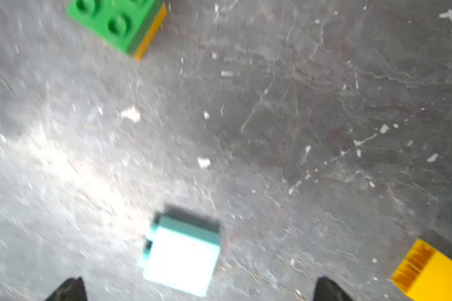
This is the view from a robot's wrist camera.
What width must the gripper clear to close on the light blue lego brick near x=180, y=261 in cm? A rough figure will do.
Around 4 cm
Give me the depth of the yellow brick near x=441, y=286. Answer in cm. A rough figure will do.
Around 18 cm
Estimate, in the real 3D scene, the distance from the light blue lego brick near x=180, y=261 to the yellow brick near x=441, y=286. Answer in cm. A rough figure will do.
Around 16 cm
